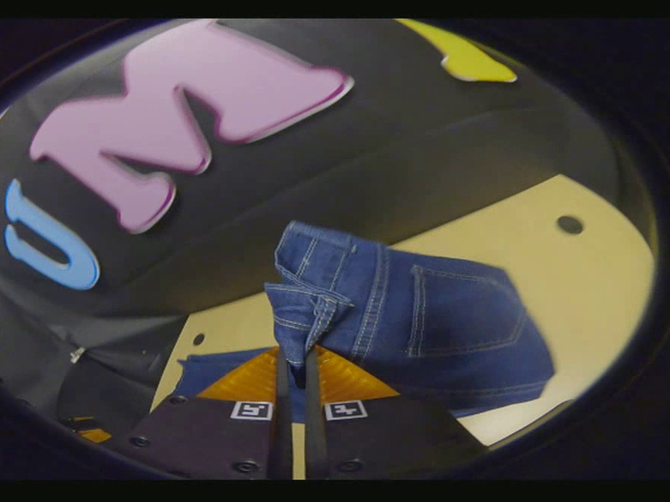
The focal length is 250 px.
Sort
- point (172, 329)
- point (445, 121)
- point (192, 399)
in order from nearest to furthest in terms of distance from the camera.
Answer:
1. point (192, 399)
2. point (445, 121)
3. point (172, 329)

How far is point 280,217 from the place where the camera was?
0.360 meters

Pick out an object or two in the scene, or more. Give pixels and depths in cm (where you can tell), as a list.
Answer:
- back pocket (459, 310)
- waistband (305, 310): 14.9 cm

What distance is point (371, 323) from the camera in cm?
15.4

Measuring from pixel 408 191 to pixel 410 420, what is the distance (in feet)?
1.128

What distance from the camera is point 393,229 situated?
0.405m

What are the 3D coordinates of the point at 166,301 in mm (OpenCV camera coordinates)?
(-401, 141, 466)

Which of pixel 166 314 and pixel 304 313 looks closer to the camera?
pixel 304 313

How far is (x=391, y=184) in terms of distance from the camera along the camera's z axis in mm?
338

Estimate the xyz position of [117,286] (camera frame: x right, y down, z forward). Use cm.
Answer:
(-48.9, 9.3, 37.7)

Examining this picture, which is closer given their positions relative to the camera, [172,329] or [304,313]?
[304,313]

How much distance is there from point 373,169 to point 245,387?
1.045 ft

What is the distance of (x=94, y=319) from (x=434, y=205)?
0.875 metres

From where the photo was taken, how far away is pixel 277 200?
33.9 centimetres

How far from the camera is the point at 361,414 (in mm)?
67

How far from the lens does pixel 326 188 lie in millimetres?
333

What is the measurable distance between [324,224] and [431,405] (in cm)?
33.5

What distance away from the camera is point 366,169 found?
31.7 centimetres
